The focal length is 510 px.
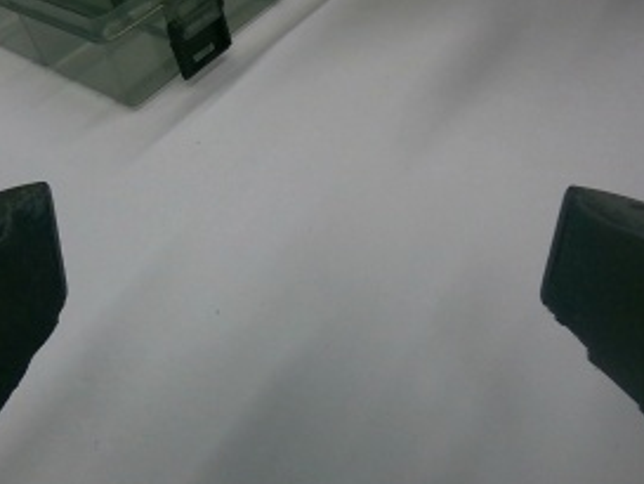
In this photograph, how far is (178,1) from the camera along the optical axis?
19.0 centimetres

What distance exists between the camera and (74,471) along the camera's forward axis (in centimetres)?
11.8

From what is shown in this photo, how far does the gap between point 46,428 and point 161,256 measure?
0.188ft

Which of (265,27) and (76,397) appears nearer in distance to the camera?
(76,397)

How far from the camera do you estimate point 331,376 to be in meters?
0.131

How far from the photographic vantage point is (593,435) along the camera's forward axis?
0.120 meters

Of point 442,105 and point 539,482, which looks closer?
point 539,482

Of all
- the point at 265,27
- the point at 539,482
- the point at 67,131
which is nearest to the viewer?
the point at 539,482

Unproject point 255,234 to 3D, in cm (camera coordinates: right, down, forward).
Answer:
(-2.1, -0.2, 16.0)

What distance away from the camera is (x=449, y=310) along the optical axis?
0.141 m

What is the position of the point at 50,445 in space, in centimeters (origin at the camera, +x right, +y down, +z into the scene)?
(-6.8, 5.1, 12.2)

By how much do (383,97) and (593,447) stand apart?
131 millimetres

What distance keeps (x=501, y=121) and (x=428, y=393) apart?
104 millimetres

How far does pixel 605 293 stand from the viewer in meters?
0.074

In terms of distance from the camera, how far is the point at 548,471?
116 mm

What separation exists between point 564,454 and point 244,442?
0.071 metres

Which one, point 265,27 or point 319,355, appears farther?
point 265,27

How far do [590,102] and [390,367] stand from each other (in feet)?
0.409

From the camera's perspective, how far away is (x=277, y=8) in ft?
0.807

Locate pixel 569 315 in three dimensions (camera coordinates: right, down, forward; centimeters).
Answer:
(3.7, 1.1, 8.1)

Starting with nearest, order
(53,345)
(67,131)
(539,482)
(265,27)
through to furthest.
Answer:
(539,482) < (53,345) < (67,131) < (265,27)

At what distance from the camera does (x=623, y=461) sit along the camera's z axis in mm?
117

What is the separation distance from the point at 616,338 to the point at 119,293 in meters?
0.125
